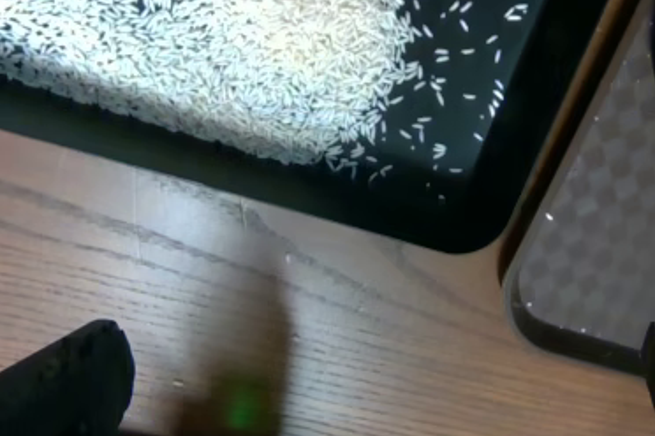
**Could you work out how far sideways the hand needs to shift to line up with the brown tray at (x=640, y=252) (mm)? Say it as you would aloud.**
One hundred fifty-one millimetres right

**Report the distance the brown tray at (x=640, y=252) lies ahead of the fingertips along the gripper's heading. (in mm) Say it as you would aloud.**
Two hundred four millimetres

